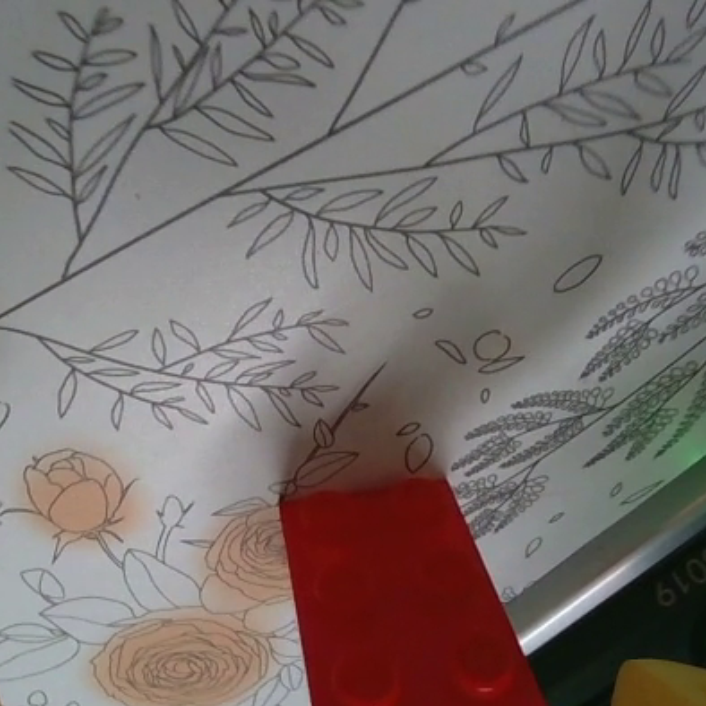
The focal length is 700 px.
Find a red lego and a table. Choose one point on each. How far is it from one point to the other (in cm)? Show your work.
Red lego: at (411, 647), depth ≈ 10.1 cm
Table: at (81, 269), depth ≈ 9.5 cm
Difference across the image ≈ 7.0 cm
Depth difference = 10.1 - 9.5 = 0.6 cm
Distance = √(difference across the image² + depth difference²) = √(7.0² + 0.6²) = 7.0 cm
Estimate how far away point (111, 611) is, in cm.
14.1
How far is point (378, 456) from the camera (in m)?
0.124
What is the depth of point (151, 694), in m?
0.161
